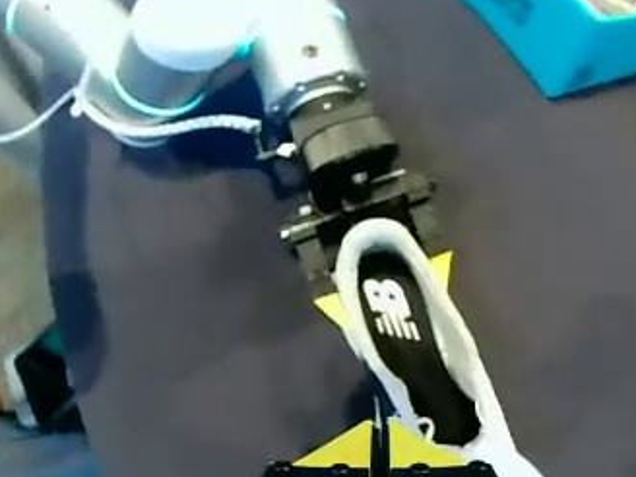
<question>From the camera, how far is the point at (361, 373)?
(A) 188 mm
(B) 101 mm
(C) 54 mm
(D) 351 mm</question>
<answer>(D)</answer>
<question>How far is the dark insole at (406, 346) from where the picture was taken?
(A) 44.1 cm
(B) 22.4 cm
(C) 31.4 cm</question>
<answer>(C)</answer>
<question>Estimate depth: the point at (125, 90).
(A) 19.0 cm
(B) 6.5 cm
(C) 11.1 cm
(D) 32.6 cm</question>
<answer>(D)</answer>
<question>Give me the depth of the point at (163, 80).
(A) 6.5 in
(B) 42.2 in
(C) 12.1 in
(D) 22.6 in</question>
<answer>(C)</answer>
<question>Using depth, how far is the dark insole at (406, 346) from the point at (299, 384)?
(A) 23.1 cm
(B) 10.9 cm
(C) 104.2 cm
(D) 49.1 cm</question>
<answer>(B)</answer>
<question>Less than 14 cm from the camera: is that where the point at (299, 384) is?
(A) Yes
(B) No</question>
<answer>(B)</answer>
